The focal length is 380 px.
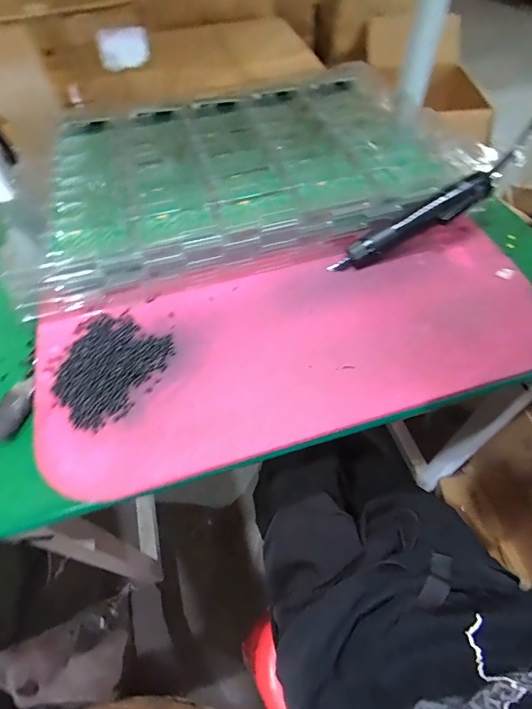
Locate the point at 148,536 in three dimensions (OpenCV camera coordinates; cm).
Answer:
(-30.4, 47.1, 99.6)

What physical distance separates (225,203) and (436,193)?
0.28 metres

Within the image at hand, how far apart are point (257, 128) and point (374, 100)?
0.22 m

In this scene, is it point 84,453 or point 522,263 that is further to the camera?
point 522,263

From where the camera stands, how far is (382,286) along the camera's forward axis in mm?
496

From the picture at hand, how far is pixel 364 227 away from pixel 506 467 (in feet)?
1.89

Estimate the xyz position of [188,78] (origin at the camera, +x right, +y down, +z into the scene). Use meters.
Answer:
(-0.208, -0.736, 1.026)

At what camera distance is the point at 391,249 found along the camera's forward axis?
1.714 ft

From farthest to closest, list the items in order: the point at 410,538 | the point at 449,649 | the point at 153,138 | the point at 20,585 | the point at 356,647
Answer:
1. the point at 20,585
2. the point at 153,138
3. the point at 410,538
4. the point at 356,647
5. the point at 449,649

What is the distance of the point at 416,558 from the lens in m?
0.47

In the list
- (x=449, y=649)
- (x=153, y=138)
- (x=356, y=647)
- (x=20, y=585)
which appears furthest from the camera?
(x=20, y=585)

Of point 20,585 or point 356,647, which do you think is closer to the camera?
point 356,647

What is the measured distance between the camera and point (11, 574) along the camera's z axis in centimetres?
88.1

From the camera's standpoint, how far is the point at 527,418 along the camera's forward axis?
0.67 m

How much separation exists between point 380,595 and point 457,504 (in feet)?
1.87

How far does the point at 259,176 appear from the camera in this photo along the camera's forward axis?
22.42 inches

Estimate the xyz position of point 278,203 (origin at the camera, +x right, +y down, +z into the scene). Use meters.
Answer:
(0.017, -0.206, 0.526)

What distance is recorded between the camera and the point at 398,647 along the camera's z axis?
1.199 ft

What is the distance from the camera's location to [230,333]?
0.47 meters

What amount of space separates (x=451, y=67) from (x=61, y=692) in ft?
8.76

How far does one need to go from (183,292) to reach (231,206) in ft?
0.46

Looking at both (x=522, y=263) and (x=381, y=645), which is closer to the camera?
(x=381, y=645)

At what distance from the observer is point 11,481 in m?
0.38
